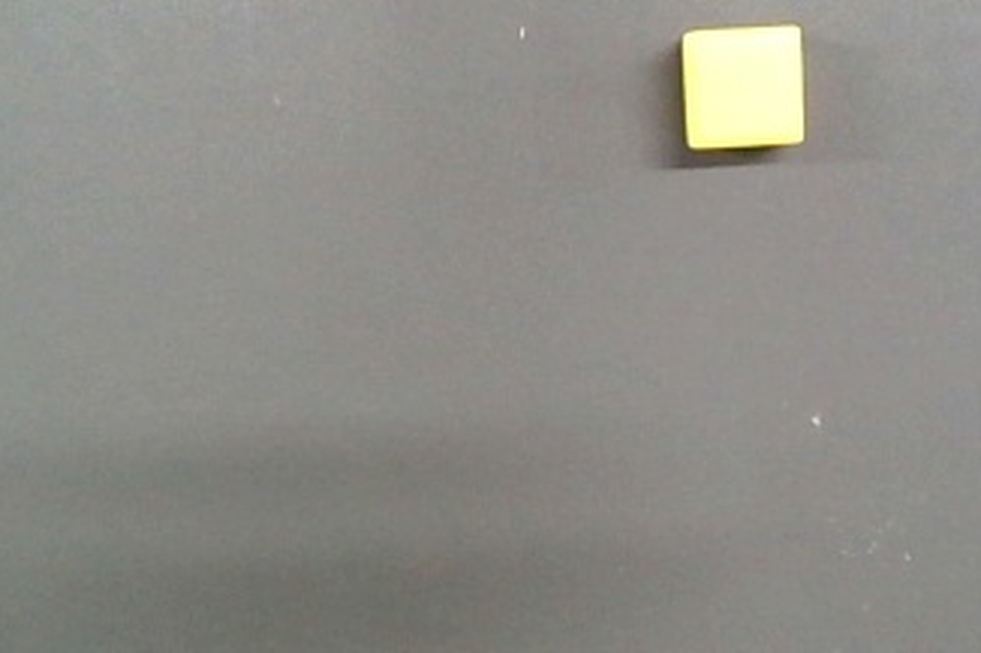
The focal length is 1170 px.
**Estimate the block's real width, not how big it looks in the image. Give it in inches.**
2.1 in

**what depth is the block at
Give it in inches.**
19.7 in

